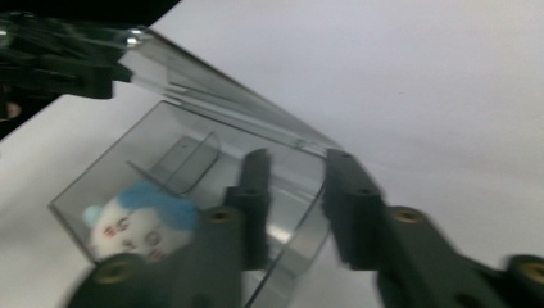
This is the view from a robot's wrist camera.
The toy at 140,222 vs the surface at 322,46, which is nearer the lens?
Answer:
The toy at 140,222.
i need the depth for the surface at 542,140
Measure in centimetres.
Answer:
17.2 centimeters.
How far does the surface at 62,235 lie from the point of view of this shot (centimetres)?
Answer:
25.1 centimeters.
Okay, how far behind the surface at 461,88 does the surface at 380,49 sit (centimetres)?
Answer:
5.9 centimeters.
